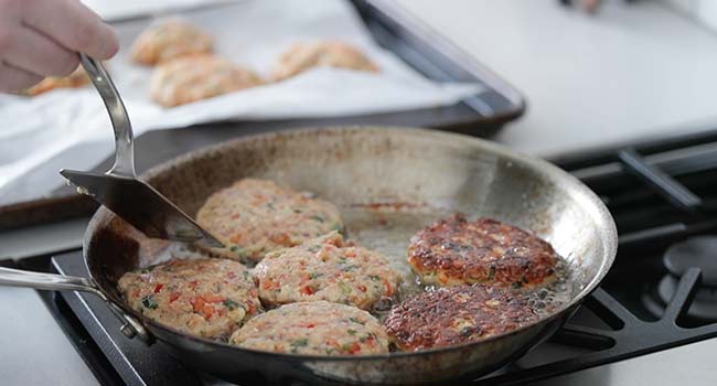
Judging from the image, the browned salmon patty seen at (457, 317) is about 0.077m long.
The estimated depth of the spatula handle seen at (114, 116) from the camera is 0.948m.
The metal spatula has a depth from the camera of 0.906m.
